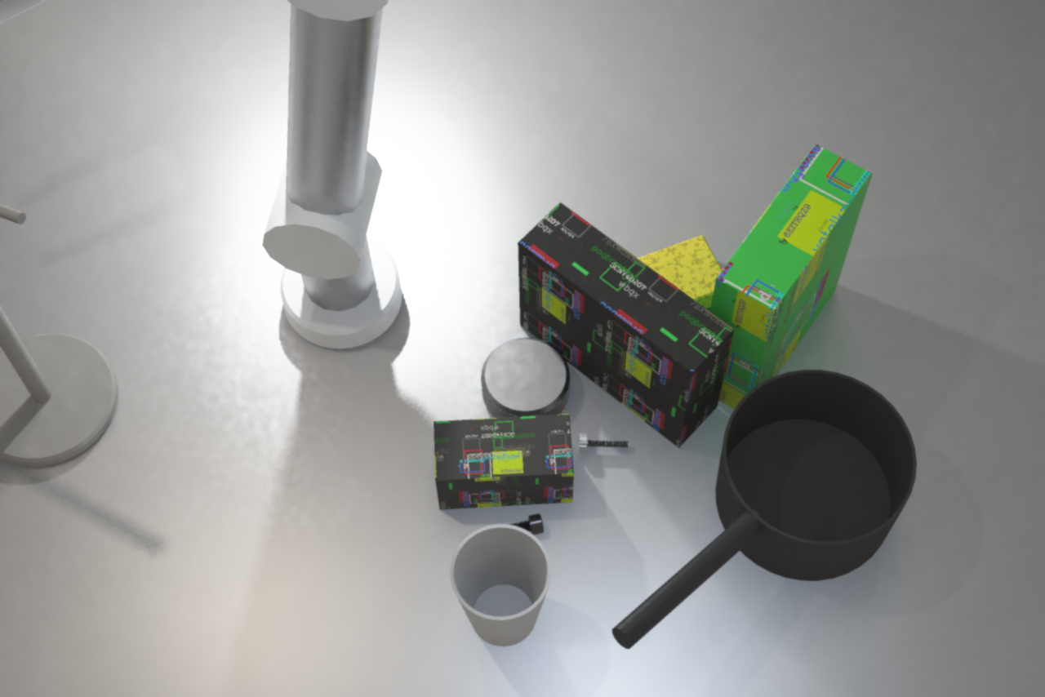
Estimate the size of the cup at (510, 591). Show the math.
Real span ≈ 9.9 cm
Endpoints: (478, 530), (531, 630)
Apparent span = √((531 - 478)² + (630 - 530)²) = 113 px
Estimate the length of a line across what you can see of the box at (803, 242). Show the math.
Real span ≈ 20.0 cm
Endpoints: (729, 351), (857, 165)
Apparent span = √((857 - 729)² + (351 - 165)²) = 226 px
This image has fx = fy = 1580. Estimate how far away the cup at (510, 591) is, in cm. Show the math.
Depth = focal length · real span / apparent span = 1580 · 9.9 / 113 = 138.4 cm
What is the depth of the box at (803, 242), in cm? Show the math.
Depth = focal length · real span / apparent span = 1580 · 20.0 / 226 = 139.8 cm
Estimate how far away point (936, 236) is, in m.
1.614
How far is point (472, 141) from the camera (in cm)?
167.7
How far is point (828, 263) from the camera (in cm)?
145.2
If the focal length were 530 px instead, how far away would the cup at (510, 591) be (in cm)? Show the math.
Depth = focal length · real span / apparent span = 530 · 9.9 / 113 = 46.4 cm
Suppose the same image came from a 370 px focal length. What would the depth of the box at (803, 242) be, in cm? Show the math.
Depth = focal length · real span / apparent span = 370 · 20.0 / 226 = 32.7 cm
